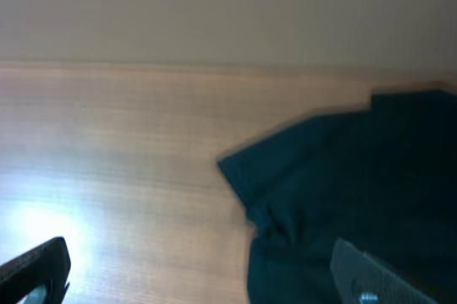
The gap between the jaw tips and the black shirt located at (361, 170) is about 0.33 metres.
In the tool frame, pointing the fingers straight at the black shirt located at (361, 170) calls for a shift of 0.20 metres right and 0.10 metres down.
